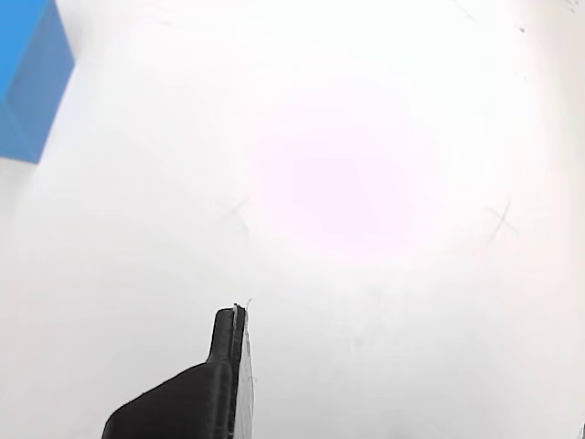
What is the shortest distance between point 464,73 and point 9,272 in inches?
7.94

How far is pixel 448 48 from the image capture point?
0.261 m

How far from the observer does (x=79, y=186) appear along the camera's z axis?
22.0cm

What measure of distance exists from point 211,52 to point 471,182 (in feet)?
0.380

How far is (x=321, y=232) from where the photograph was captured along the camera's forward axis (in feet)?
0.741

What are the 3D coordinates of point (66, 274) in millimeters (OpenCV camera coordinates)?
(-87, 19, 209)

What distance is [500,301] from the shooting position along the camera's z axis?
226 millimetres

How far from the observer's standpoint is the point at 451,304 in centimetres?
22.3

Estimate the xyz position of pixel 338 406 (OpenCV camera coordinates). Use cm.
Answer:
(1.0, 6.3, 20.6)

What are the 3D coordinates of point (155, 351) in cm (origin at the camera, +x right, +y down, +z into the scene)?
(-5.2, 4.4, 20.5)

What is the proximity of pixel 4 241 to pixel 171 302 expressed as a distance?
0.070m

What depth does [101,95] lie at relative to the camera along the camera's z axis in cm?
23.3

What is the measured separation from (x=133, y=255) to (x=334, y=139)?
8.7cm

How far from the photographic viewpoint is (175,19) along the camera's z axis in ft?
0.816

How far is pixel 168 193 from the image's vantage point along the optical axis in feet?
0.734

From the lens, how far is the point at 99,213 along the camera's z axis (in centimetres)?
21.8

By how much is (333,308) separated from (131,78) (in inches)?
4.72

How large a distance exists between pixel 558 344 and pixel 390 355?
6.9 cm
